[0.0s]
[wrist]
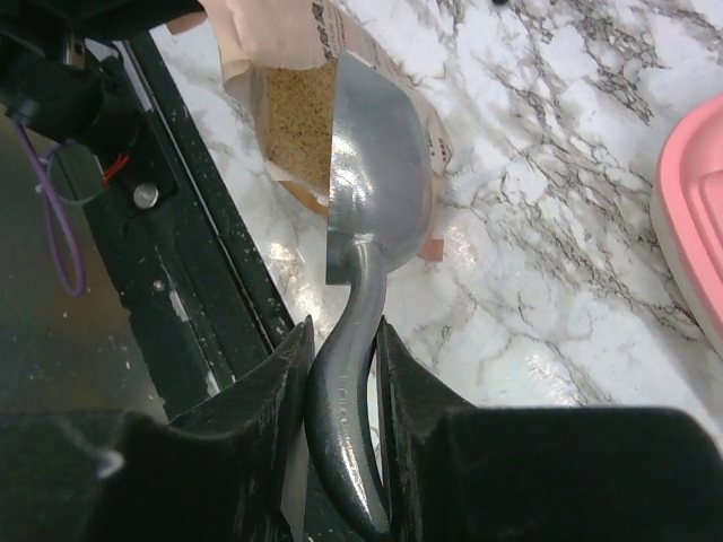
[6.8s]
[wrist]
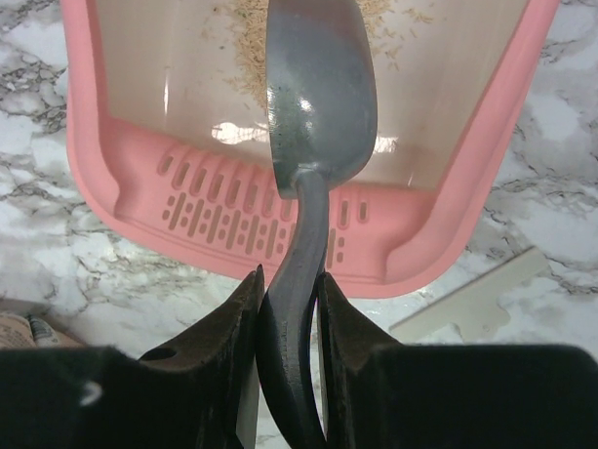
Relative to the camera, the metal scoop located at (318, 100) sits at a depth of 13.6 cm.
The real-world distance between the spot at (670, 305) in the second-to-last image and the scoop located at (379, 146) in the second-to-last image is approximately 33.9 cm.
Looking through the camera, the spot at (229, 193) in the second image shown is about 25.2 cm away.
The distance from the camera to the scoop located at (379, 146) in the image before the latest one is 15.8 cm.
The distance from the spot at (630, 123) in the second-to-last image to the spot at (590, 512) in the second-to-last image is 46.2 cm.
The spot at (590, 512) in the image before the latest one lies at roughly 2.9 cm from the camera.
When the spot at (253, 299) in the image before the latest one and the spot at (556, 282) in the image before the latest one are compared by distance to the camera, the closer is the spot at (556, 282) in the image before the latest one.
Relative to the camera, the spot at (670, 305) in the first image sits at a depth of 37.1 cm.
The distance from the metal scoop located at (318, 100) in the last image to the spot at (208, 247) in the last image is 14.8 cm.
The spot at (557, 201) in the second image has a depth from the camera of 32.1 cm.
